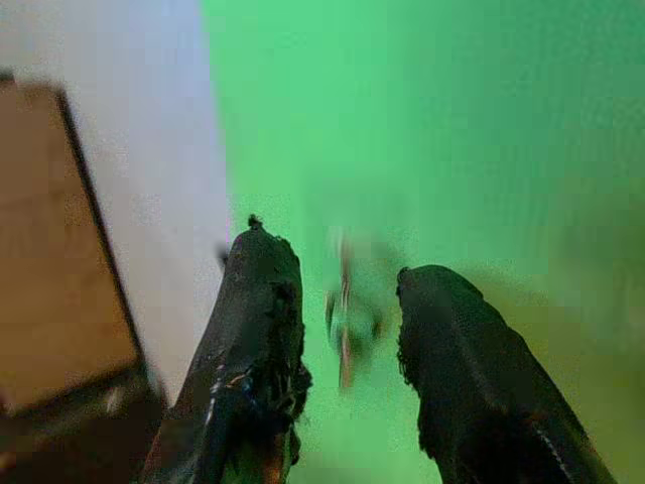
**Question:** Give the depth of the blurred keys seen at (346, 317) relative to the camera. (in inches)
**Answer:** about 6.3 inches

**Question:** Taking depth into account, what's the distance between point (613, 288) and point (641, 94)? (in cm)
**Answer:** about 3.7 centimeters

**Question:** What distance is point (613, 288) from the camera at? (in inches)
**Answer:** about 3.2 inches

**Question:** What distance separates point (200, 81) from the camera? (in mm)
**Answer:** about 228 millimeters

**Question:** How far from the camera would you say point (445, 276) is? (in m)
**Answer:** about 0.088 meters

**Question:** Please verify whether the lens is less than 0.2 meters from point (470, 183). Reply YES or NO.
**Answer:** YES

